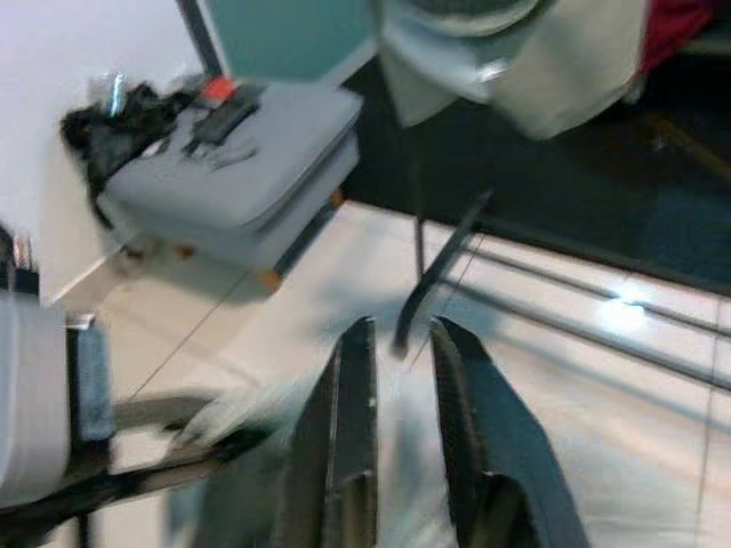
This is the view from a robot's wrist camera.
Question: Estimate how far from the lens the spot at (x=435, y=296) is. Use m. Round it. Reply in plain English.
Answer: From where the picture was taken, the spot at (x=435, y=296) is about 1.15 m away.

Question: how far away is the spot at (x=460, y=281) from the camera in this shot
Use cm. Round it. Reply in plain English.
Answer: Along the camera's viewing axis, the spot at (x=460, y=281) is 116 cm out.

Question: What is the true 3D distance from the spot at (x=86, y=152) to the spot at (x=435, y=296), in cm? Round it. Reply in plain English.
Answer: The Euclidean distance from the spot at (x=86, y=152) to the spot at (x=435, y=296) measures 92 cm.

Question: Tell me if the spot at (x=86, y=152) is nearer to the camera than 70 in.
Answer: yes

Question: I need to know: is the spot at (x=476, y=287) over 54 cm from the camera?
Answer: yes

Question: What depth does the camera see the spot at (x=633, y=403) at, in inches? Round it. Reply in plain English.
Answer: The spot at (x=633, y=403) is at a depth of 36 in.

